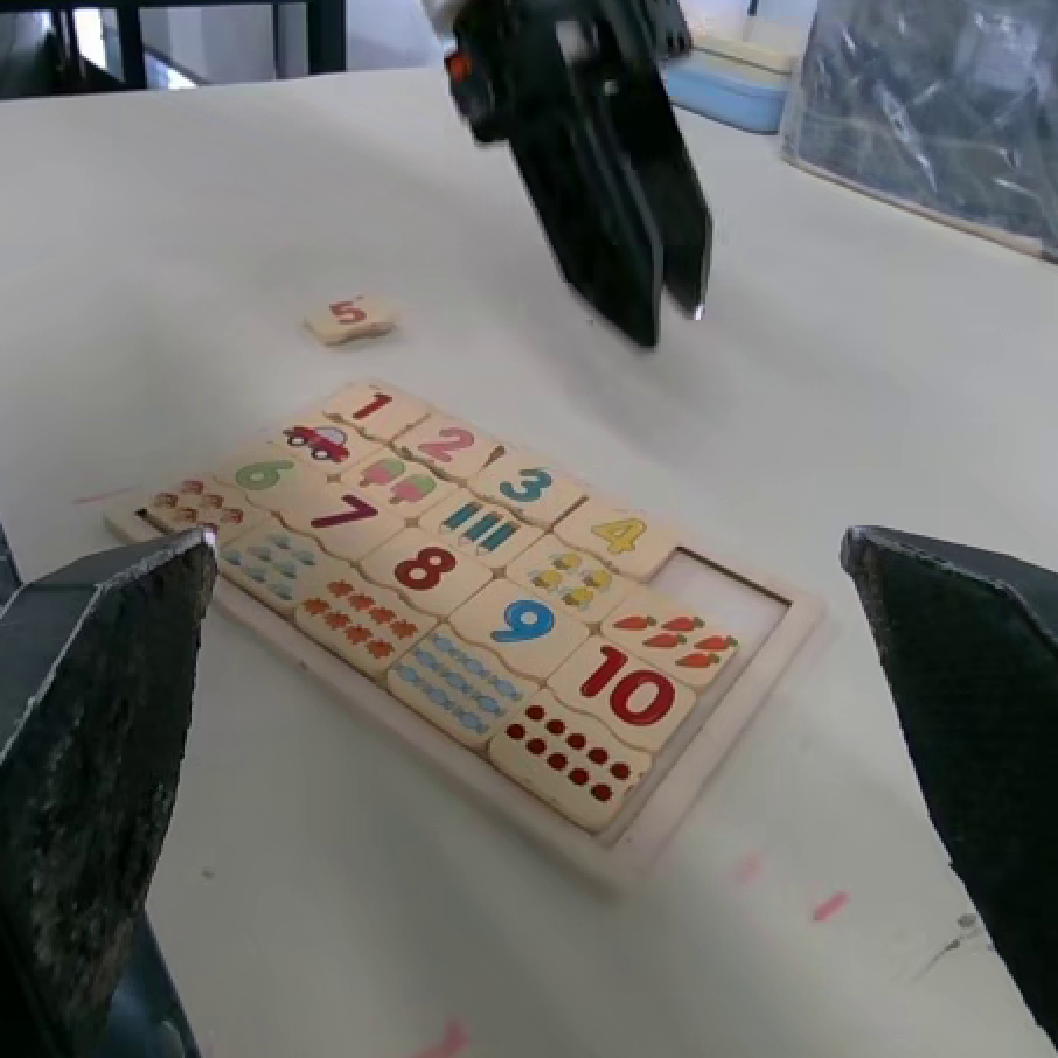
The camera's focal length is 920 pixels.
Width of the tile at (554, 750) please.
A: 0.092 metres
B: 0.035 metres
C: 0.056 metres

B

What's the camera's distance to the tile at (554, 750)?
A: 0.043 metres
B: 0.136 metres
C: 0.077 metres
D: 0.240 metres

D

